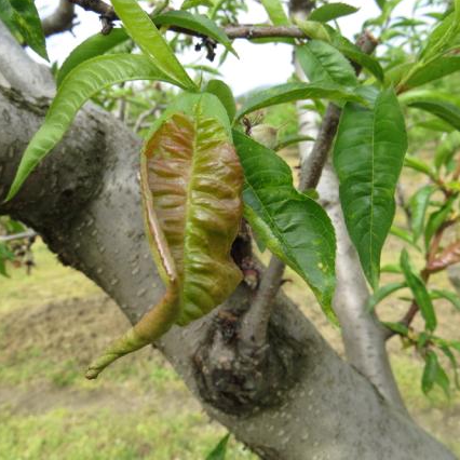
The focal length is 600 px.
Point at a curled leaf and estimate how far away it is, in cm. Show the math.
Position in the image: (188, 217)
Edge pixels: (158, 338), (207, 94)
Span in the image = sqrt((207 - 158)**2 + (338 - 94)**2) = 249 px
True span ~ 10.3 cm
Depth = focal length * true span / span in the image = 600 * 10.3 / 249 = 24.8 cm
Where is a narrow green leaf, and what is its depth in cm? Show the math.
Position in the image: (370, 174)
Edge pixels: (373, 286), (381, 92)
Span in the image = sqrt((381 - 373)**2 + (286 - 92)**2) = 194 px
True span ~ 10.1 cm
Depth = focal length * true span / span in the image = 600 * 10.1 / 194 = 31.2 cm
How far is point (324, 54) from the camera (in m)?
0.36
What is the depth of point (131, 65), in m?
0.29
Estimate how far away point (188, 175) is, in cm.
25.5
